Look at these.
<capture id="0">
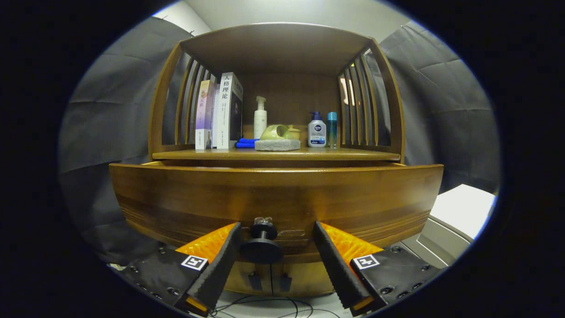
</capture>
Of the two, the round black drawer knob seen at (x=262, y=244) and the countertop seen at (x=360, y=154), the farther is the countertop.
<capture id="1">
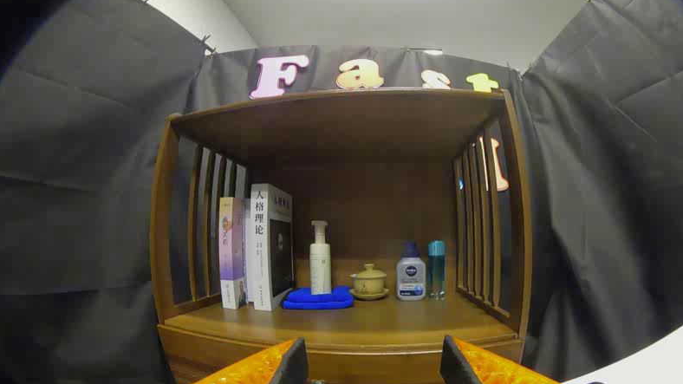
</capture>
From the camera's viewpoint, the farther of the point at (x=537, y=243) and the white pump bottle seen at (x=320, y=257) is the point at (x=537, y=243).
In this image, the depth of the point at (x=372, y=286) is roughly 22.0 in.
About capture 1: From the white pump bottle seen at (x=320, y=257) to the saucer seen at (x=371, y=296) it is 5.6 in.
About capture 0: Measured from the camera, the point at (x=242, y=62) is 17.8 in away.
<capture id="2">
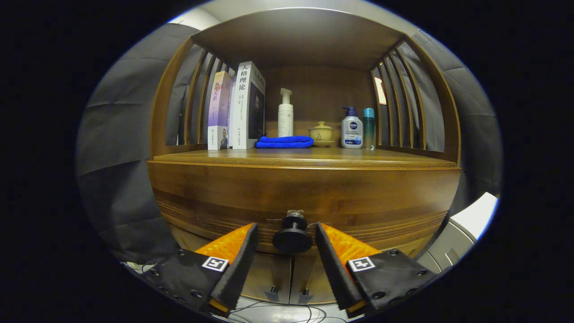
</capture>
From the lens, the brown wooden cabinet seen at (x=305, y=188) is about 6.0 in away.
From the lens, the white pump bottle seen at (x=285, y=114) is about 15.1 in away.
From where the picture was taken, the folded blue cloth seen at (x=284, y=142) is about 13.6 in away.
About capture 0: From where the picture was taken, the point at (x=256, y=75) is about 22.3 in away.
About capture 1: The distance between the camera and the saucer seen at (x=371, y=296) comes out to 21.8 in.
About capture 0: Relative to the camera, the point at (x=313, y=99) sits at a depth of 22.7 in.
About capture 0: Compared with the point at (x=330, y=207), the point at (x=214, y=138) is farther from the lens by 11.3 in.
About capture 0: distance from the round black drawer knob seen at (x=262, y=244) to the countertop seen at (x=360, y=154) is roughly 9.4 in
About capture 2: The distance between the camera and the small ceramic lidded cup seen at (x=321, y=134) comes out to 15.5 in.
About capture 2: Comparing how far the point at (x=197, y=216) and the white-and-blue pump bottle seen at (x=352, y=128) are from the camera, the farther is the white-and-blue pump bottle seen at (x=352, y=128).
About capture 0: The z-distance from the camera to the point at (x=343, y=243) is 3.7 in.
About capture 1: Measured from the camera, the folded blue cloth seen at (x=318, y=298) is 19.9 in away.
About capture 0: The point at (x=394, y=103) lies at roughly 9.6 in from the camera.
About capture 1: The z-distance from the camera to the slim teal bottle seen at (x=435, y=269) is 21.7 in.
